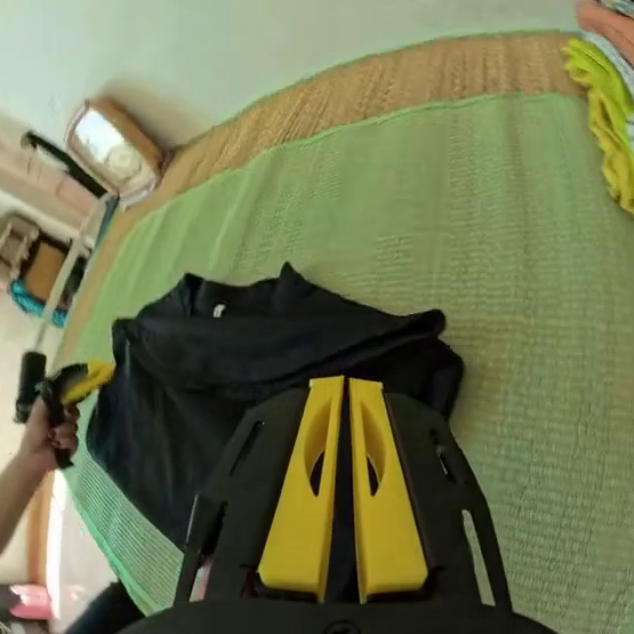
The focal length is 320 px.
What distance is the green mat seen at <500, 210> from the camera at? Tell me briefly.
Somewhere near 256 mm.

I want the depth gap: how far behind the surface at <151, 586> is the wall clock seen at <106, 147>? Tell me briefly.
Roughly 562 mm farther from the camera.

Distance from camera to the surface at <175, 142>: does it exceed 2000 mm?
No

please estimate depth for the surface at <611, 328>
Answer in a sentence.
I'd say 168 mm.

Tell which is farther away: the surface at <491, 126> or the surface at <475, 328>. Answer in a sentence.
I think the surface at <491, 126>.

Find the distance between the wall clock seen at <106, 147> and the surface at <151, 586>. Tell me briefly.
Close to 1150 mm.

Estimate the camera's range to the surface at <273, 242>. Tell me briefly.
Roughly 417 mm from the viewpoint.

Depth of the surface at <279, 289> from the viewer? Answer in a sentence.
The camera is 356 mm from the surface at <279, 289>.

